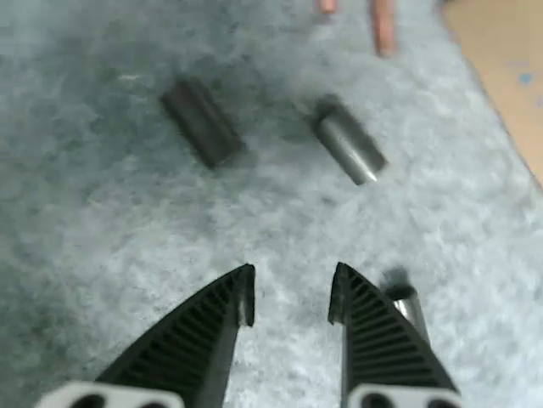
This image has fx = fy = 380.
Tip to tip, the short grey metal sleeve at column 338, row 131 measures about 4.2 centimetres.
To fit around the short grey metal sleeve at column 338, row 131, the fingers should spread 1.9 centimetres.
